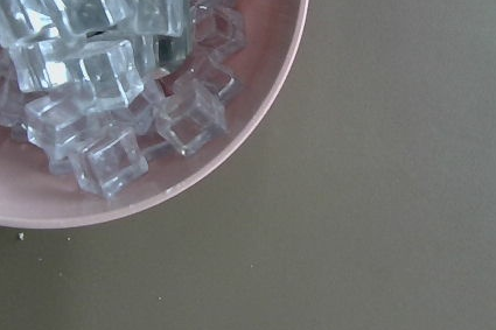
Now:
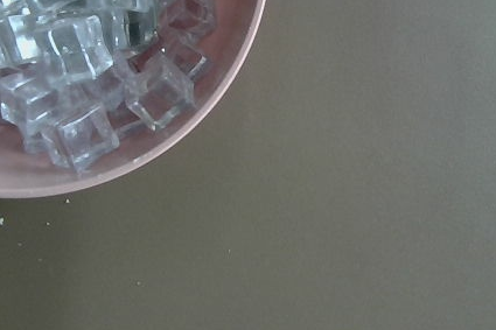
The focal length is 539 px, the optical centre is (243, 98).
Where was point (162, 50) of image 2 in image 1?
[192, 71]
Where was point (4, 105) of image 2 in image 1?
[30, 128]
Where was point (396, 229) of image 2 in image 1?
[419, 246]
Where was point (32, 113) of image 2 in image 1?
[60, 138]
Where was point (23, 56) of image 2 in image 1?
[53, 82]
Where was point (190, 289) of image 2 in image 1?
[212, 305]
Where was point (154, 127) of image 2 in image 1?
[184, 152]
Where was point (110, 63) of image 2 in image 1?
[140, 87]
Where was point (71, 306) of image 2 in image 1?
[92, 321]
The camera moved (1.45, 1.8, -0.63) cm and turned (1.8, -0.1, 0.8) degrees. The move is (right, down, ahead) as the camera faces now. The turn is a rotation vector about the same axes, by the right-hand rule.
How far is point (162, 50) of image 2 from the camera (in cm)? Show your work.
In image 1: (192, 71)
Lens distortion: small
Without the rotation = (192, 71) rotated by (-1.8, 0.1, -0.8) degrees = (193, 89)
Disparity in y = 89 - 50 = 39 px
Pixels from centre = 89 - 98 = -9 px
Depth = (focal length · move down - pixels from centre · move ahead) / disparity = (539 · 1.8 - (-9) · (-0.63)) / 39 = (970.2 - 5.67) / 39 = 964.53 / 39 = 24.7 cm
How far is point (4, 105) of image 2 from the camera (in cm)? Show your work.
In image 1: (30, 128)
Lens distortion: small
Without the rotation = (30, 128) rotated by (-1.8, 0.1, -0.8) degrees = (31, 148)
Disparity in y = 148 - 105 = 43 px
Pixels from centre = 148 - 98 = 50 px
Depth = (focal length · move down - pixels from centre · move ahead) / disparity = (539 · 1.8 - 50 · (-0.63)) / 43 = (970.2 - (-31.5)) / 43 = 1001.7 / 43 = 23.3 cm
